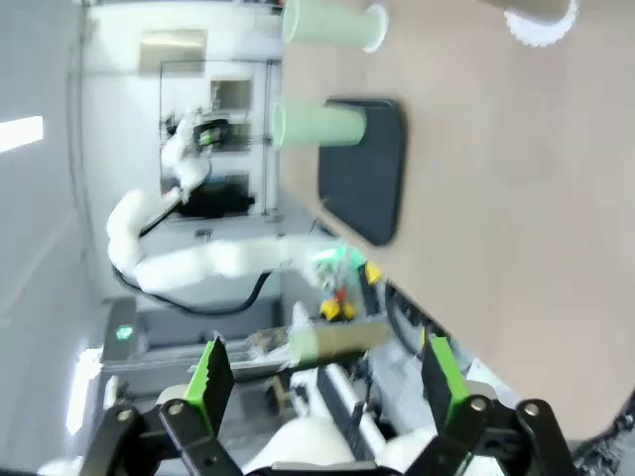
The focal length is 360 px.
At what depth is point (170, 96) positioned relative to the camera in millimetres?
3727

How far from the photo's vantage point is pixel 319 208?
2.961ft

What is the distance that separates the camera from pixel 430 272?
510 millimetres

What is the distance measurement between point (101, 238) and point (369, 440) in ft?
14.324

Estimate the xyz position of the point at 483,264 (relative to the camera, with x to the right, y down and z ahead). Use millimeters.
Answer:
(201, 18, 407)

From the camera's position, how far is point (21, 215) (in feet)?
7.002

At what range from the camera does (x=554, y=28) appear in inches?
10.04

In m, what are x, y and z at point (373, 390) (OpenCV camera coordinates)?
(0.162, 0.414, 0.994)

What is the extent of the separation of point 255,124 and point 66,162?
229.9cm

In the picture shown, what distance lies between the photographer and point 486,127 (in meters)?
0.376

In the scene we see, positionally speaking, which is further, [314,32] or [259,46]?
[259,46]

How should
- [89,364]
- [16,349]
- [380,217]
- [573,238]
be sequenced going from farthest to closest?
[89,364] > [16,349] > [380,217] > [573,238]

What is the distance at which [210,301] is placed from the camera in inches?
194.24

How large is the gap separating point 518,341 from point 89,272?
4.836 metres

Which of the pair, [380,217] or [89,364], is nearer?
[380,217]

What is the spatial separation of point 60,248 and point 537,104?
3.933m

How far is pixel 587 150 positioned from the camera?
0.841 ft

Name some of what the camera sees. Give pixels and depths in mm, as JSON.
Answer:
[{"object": "tray", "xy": [367, 169], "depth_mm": 651}]
